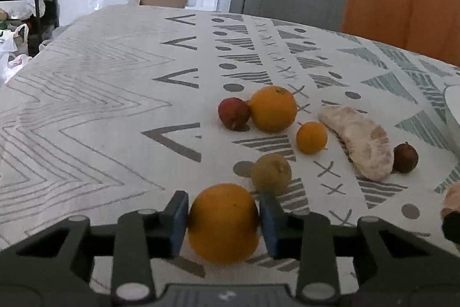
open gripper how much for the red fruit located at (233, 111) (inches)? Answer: 1.0 in.
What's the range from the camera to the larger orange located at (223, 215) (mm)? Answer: 133 mm.
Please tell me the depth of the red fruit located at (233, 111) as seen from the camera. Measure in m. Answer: 0.246 m.
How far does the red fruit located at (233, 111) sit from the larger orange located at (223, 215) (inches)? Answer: 4.8 in.
